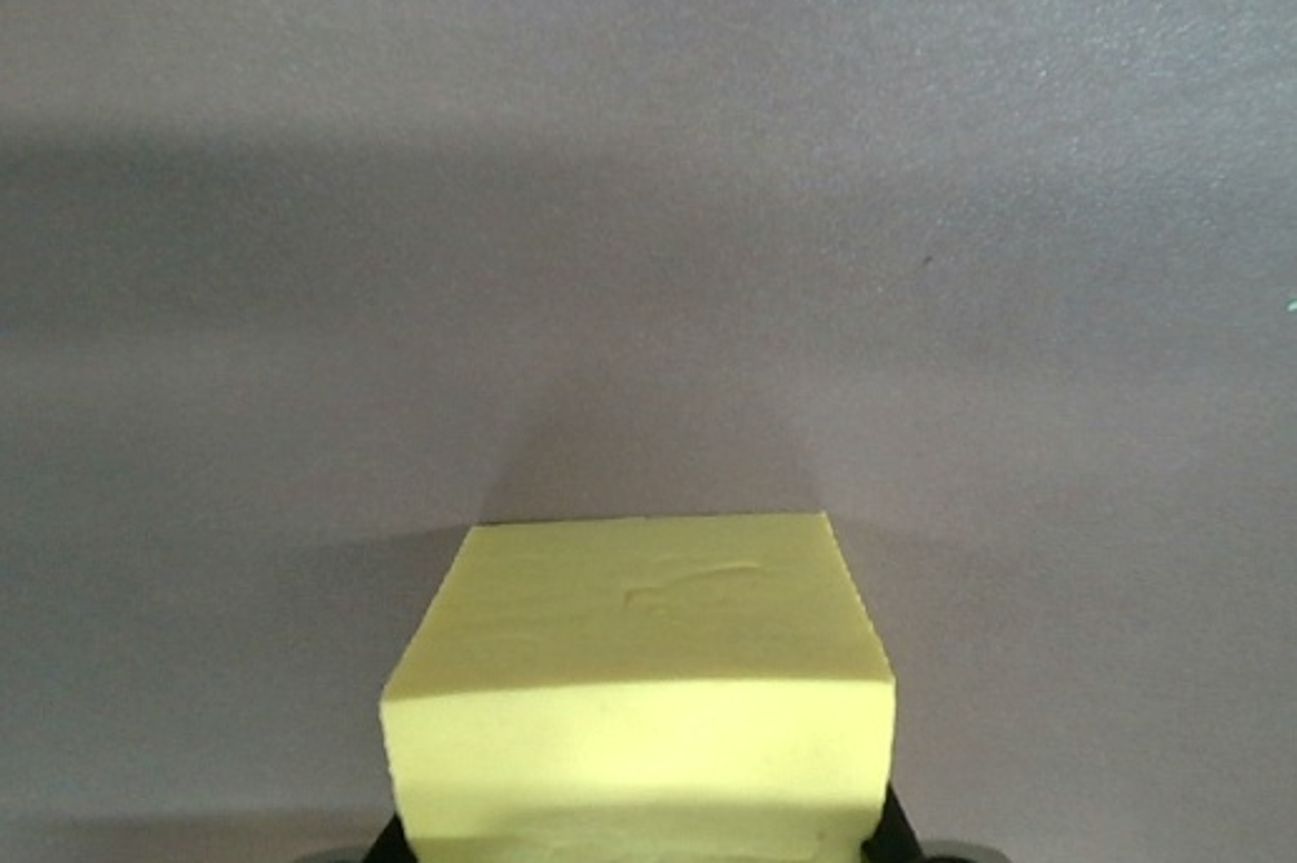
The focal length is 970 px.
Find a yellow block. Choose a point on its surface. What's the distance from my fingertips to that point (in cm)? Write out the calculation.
Where the fingertips would meet: at (657, 783), depth ~ 16.4 cm
Yellow block: at (640, 708), depth ~ 11.4 cm
Forward = object depth - fingertip depth = 11.4 - 16.4 = -5.0 cm
Right of the fingertips ~ 0.1 cm
Down from the fingertips ~ -2.7 cm
Total distance = sqrt(forward**2 + right**2 + down**2) = sqrt((-5.0)**2 + 0.1**2 + (-2.7)**2) = 5.7 cm
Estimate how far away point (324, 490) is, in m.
0.168
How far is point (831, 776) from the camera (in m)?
0.118
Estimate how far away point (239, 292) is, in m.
0.158
